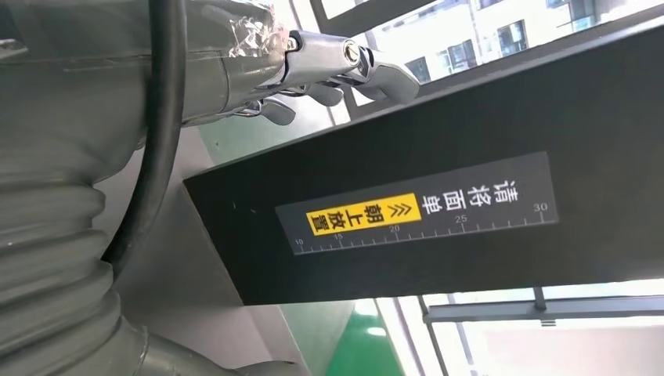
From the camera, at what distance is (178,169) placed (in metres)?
0.292

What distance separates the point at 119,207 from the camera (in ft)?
0.772
